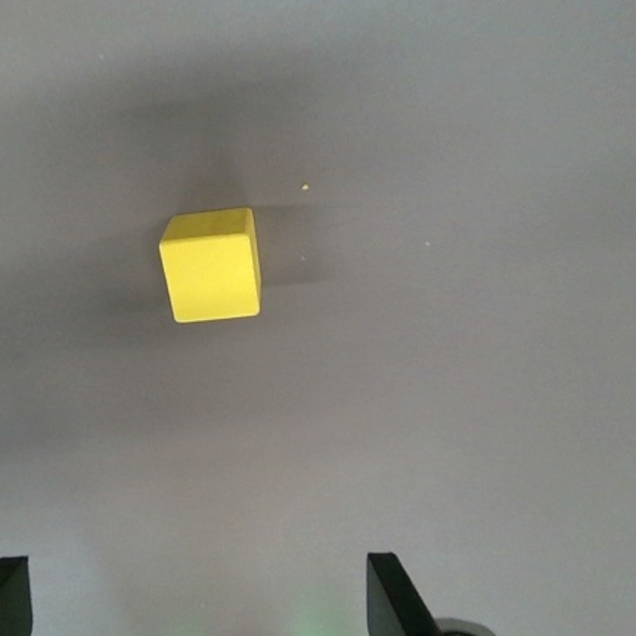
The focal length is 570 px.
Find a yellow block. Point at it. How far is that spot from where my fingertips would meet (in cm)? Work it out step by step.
Where the fingertips would meet: at (198, 564), depth ~ 16.4 cm
Yellow block: at (208, 247), depth ~ 30.7 cm
Forward = object depth - fingertip depth = 30.7 - 16.4 = 14.3 cm
Right of the fingertips ~ -0.4 cm
Down from the fingertips ~ -11.8 cm
Total distance = sqrt(forward**2 + right**2 + down**2) = sqrt(14.3**2 + (-0.4)**2 + (-11.8)**2) = 18.5 cm
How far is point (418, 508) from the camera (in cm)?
46.0
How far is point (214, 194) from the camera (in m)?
0.340
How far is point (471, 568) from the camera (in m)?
0.494
